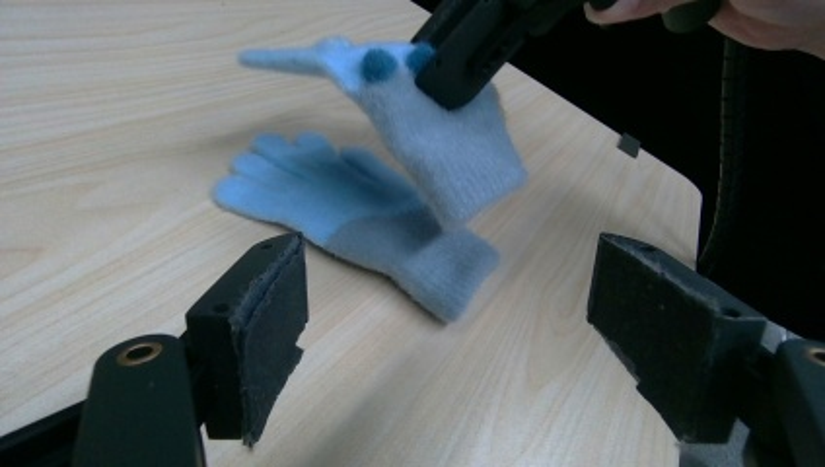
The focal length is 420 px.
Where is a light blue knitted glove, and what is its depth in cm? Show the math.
Location: (450, 146)
Edges: (325, 40), (511, 190)
Span in the image = √((511 − 325)² + (190 − 40)²) = 239 px
Real span ≈ 9.1 cm
Distance = focal length × real span ÷ span in the image = 420 × 9.1 ÷ 239 = 16.0 cm
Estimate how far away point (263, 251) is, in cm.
8.7
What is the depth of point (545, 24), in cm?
15.0
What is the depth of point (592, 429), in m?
0.18
